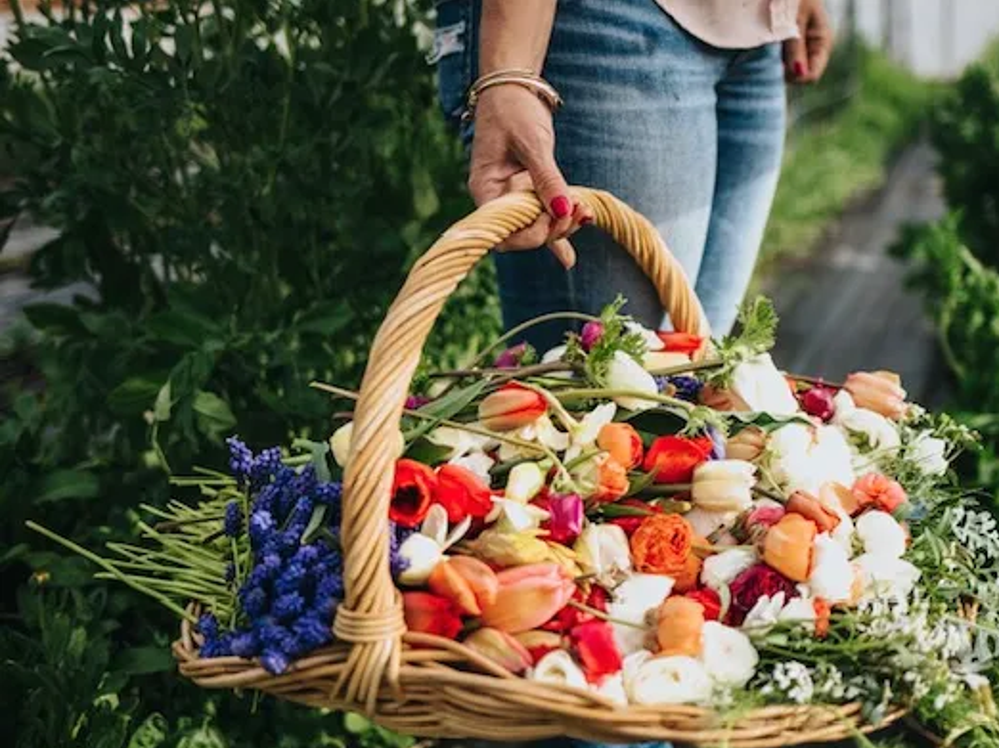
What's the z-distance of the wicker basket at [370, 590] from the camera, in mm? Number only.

1287

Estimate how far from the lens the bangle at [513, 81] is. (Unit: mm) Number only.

1502

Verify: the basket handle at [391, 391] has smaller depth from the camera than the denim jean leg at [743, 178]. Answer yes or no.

yes

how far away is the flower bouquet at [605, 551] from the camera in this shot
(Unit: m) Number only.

1.405

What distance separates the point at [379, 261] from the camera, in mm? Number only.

2028

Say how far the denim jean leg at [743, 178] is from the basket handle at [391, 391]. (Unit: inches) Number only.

22.2

